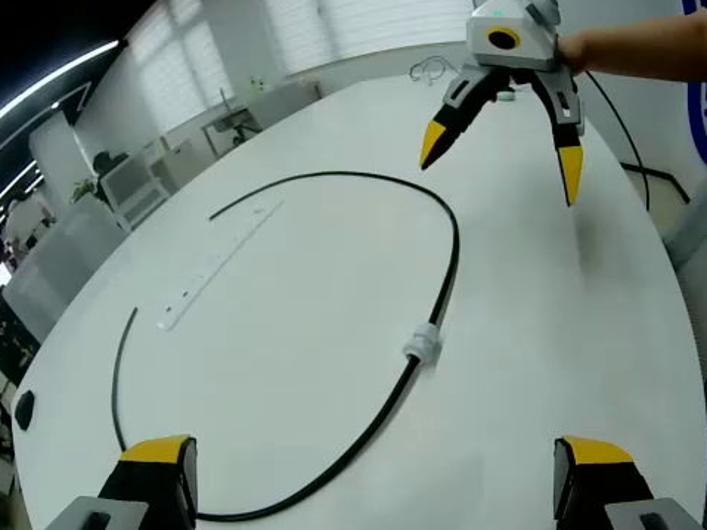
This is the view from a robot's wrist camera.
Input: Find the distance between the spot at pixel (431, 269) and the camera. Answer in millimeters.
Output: Around 306 millimeters.
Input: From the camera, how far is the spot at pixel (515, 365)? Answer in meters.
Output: The depth is 0.20 meters.
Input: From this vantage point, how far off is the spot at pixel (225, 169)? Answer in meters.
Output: The spot at pixel (225, 169) sits about 0.87 meters away.
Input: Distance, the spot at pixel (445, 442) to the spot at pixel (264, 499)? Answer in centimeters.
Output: The distance is about 14 centimeters.
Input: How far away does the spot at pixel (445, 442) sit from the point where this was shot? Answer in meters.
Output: It's 0.18 meters away.
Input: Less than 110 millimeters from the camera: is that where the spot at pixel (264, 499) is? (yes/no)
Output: no
